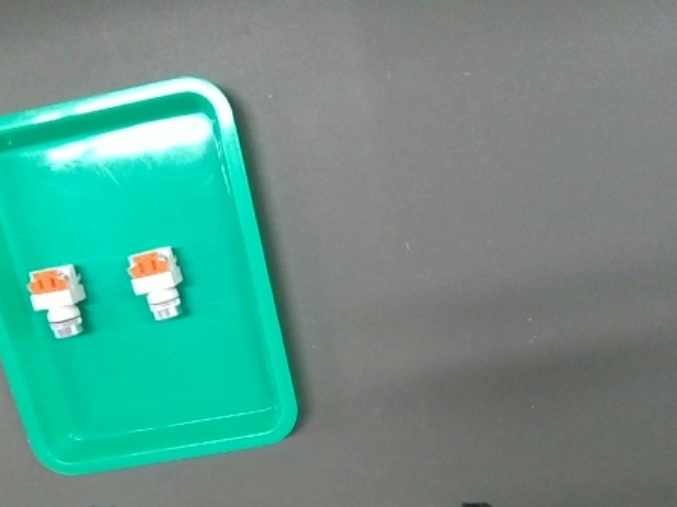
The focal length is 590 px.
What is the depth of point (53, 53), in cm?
50.3
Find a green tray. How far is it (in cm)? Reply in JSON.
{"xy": [87, 182], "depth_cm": 53.0}
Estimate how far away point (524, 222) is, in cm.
52.0
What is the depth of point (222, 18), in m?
0.490
